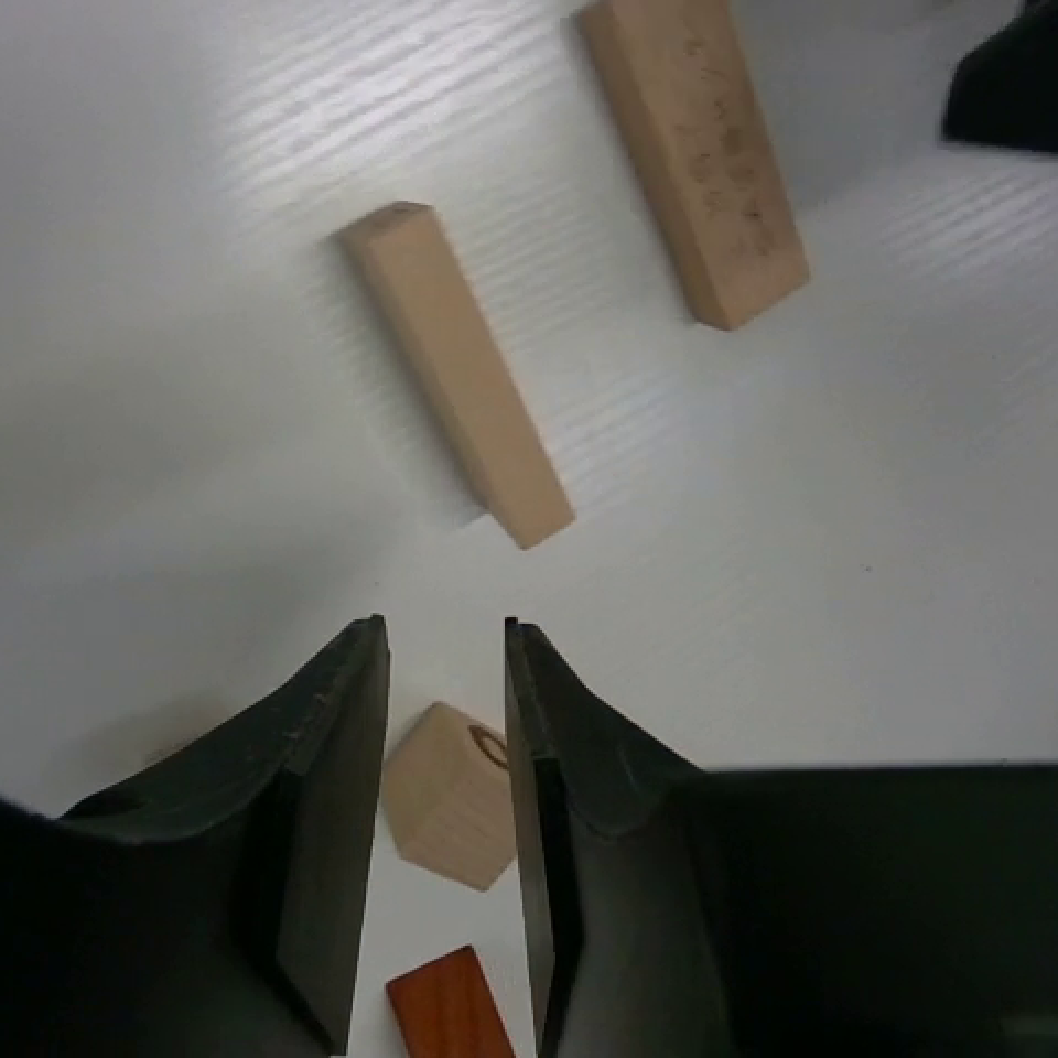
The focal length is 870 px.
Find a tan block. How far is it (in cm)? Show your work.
Position in the image: (671, 60)
Edges: (640, 174), (766, 128)
Size in the image = sqrt((766 - 640)**2 + (174 - 128)**2) = 134 px
Physical size ~ 2.8 cm
Distance from the camera = focal length * physical size / size in the image = 870 * 2.8 / 134 = 18.2 cm
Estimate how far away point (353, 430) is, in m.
0.19
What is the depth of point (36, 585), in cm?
18.4
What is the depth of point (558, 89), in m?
0.18
